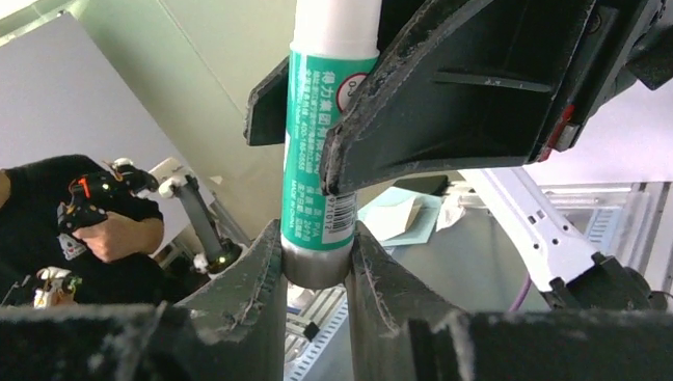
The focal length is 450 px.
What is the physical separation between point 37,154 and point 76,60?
1.337 feet

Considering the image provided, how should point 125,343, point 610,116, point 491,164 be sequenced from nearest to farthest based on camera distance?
point 125,343
point 491,164
point 610,116

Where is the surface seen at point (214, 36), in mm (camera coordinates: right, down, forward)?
(-423, -531, 1506)

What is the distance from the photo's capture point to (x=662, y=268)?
0.57m

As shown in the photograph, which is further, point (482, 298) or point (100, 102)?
point (100, 102)

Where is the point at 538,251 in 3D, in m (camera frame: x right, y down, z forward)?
(0.203, 0.061, 0.460)

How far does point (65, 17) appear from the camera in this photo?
5.676 feet

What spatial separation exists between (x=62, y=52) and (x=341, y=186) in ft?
6.68

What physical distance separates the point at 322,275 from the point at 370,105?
0.149 feet

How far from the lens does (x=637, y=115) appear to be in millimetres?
626

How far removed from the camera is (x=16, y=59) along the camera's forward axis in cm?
163.0

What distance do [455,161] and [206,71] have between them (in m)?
1.67

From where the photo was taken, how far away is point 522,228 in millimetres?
464

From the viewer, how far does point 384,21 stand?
0.370ft

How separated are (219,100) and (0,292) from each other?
1.08 m

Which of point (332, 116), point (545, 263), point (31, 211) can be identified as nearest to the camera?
point (332, 116)

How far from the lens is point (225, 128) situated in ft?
5.99

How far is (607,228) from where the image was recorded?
661 millimetres

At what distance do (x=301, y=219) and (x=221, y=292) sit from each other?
2.8cm

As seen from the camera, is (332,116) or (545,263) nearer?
(332,116)

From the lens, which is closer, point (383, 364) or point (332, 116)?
point (383, 364)

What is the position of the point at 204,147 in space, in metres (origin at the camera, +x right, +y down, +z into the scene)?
(-0.605, -0.195, 2.008)

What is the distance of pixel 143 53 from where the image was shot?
1771 mm
